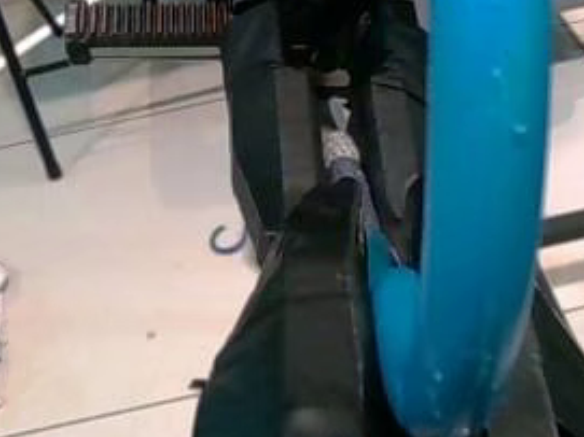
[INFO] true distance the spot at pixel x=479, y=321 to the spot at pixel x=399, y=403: 0.010 m.
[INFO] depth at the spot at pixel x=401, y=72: 0.148 m.
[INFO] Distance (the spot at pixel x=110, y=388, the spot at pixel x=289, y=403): 1.024 m.
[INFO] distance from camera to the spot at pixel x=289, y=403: 0.068 m.
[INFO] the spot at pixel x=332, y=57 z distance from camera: 0.160 m.
